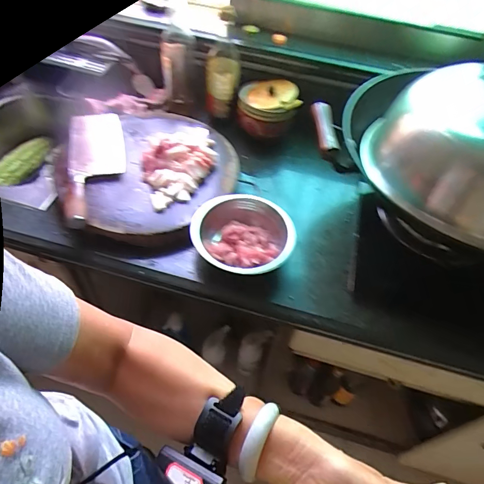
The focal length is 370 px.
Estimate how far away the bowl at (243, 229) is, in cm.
65.2
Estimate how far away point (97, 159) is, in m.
0.696
